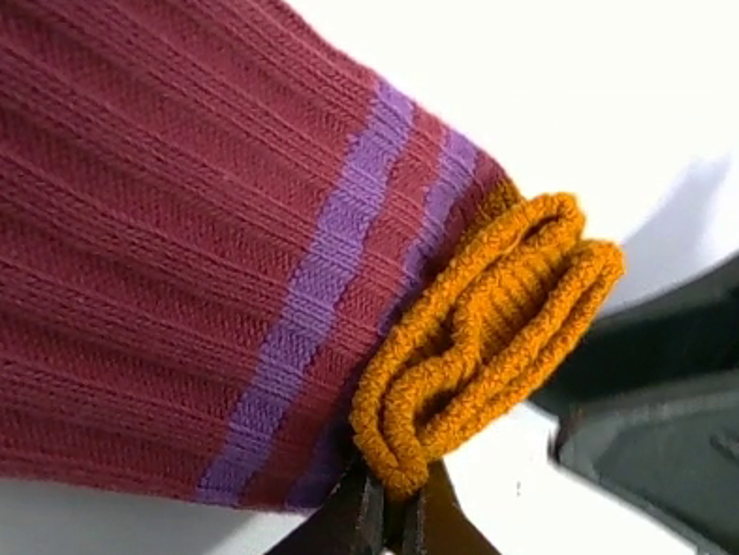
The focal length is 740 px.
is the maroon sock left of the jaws yes
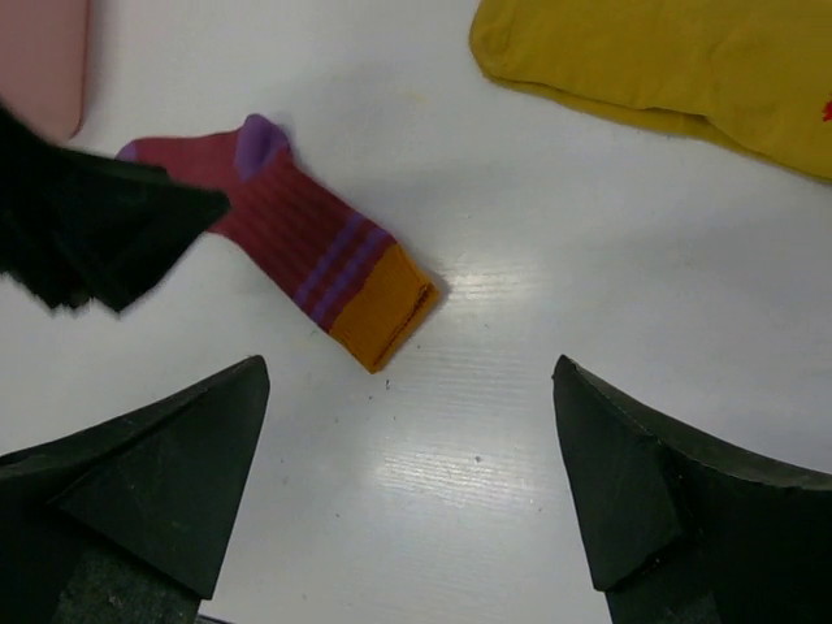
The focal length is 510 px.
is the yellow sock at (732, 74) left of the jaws no
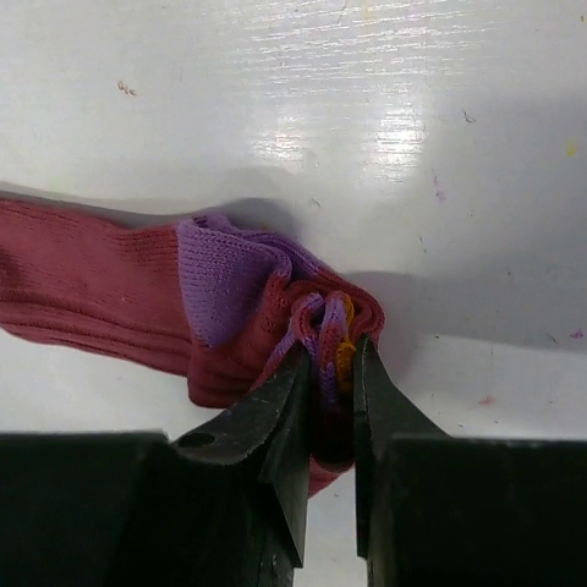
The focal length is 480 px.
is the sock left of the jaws yes
